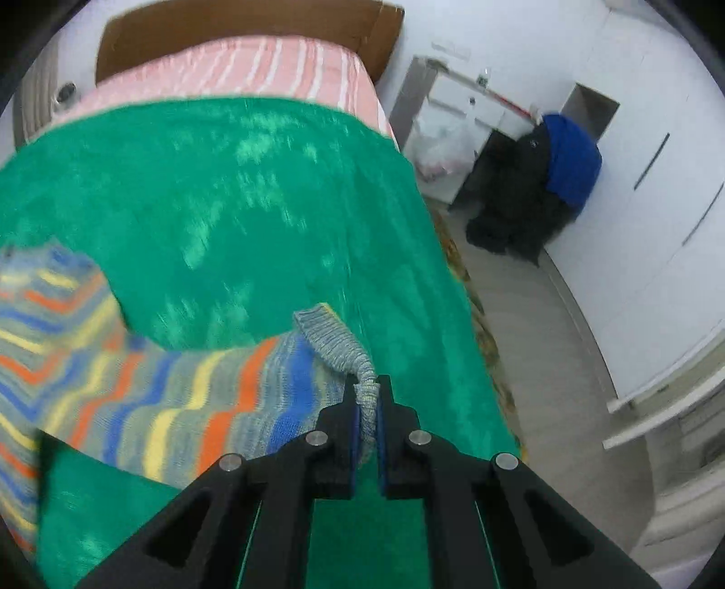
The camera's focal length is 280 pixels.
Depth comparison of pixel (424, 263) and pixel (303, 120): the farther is pixel (303, 120).
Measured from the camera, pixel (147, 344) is 17 cm away.
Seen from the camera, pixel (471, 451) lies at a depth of 21 cm.
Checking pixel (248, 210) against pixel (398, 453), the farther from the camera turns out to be pixel (248, 210).
